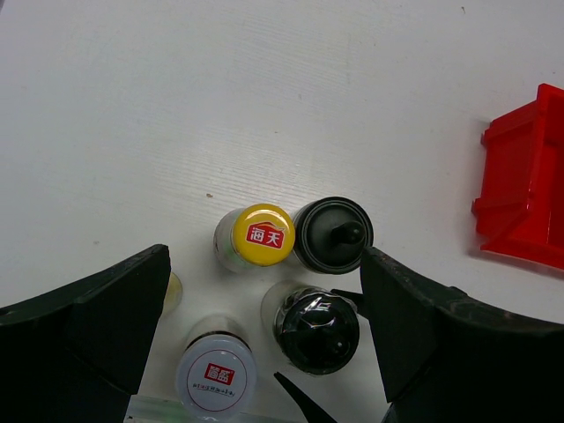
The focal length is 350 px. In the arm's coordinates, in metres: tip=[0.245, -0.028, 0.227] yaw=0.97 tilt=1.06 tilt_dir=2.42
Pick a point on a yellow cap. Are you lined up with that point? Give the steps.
Yellow cap: pixel (263, 229)
Spot straight below the gripper: (253, 256)
Offset right in the image ≈ 0.004 m
Offset up in the image ≈ 0.014 m
Image right, in the arm's axes = (cos(yaw), sin(yaw)) = (cos(0.97), sin(0.97)) = (0.565, 0.825)
Image up, in the arm's axes = (-sin(yaw), cos(yaw)) = (-0.825, 0.565)
Move = offset right · image right + offset up · image up = 0.004 · (0.565, 0.825) + 0.014 · (-0.825, 0.565) = (-0.009, 0.011) m
Target = tip + move = (0.245, -0.028) + (-0.009, 0.011) = (0.236, -0.017) m
Distance to move = √((-0.009)² + 0.011²) = 0.014 m
Lined up (within 0.02 m)? 0.014 < 0.02, so yes
